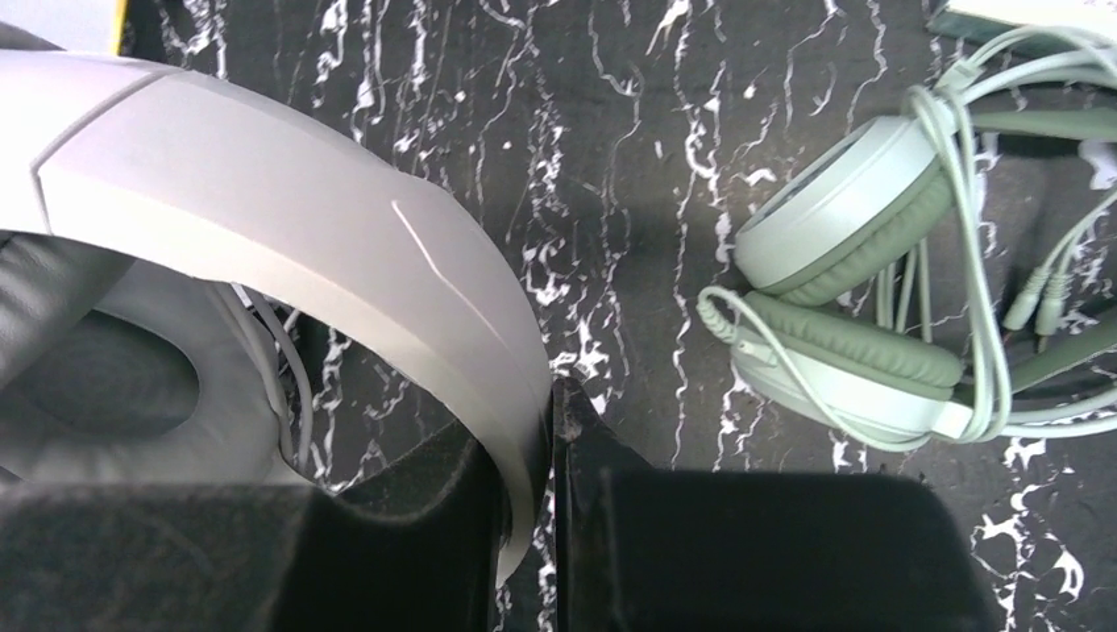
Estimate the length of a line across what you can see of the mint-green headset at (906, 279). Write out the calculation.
Actual span: about 16.2 cm
Edges: (906, 95), (906, 449)
Span in the image = 449 - 95 = 354 px
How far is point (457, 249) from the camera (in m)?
0.10
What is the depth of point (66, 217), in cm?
7.0
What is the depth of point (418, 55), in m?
0.40
